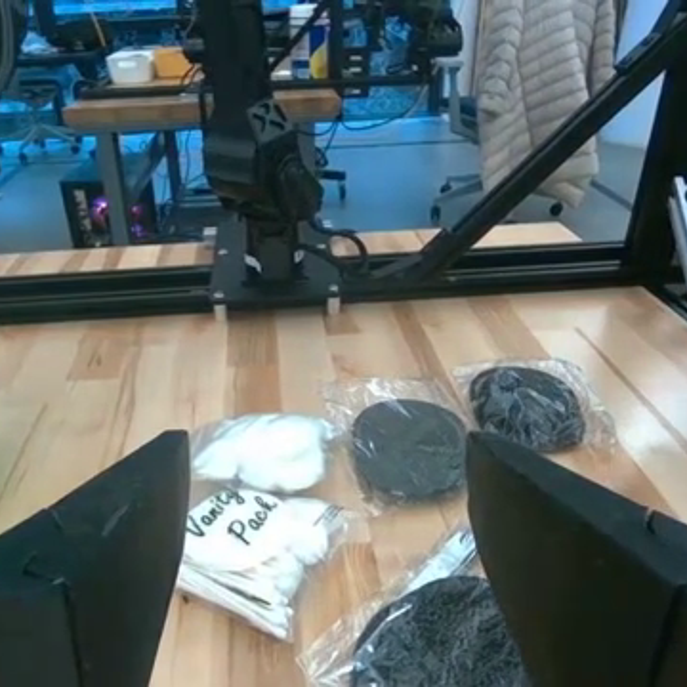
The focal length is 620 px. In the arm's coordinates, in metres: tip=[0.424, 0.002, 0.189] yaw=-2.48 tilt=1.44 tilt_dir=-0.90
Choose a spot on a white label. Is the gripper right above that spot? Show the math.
White label: pixel (241, 525)
Where the gripper would land: below the image
Offset right in the image ≈ -0.042 m
Offset up in the image ≈ 0.159 m
Image right, in the arm's axes = (cos(yaw), sin(yaw)) = (cos(-2.48), sin(-2.48)) = (-0.789, -0.614)
Image up, in the arm's axes = (-sin(yaw), cos(yaw)) = (0.614, -0.789)
Move = offset right × image right + offset up × image up = -0.042 × (-0.789, -0.614) + 0.159 × (0.614, -0.789) = (0.131, -0.100) m
New position = tip + move = (0.424, 0.002) + (0.131, -0.100) = (0.555, -0.098) m
Distance to move = √(0.131² + (-0.100)²) = 0.165 m
Lined up (within 0.02 m)? 0.165 ≥ 0.02, so no
